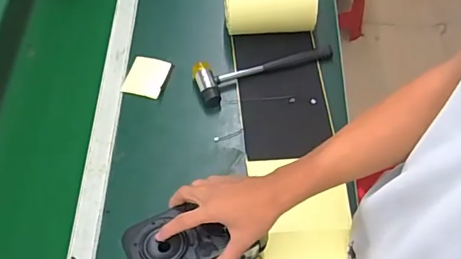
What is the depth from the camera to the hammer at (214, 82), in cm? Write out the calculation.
Edge pixels: (193, 75), (331, 58)
True span across the view ≈ 24.5 cm
Span in pixels = √((331 - 193)² + (75 - 58)²) = 139 px
Focal length ≈ 460 px
Distance = focal length × true span / span in pixels = 460 × 24.5 / 139 = 81.1 cm
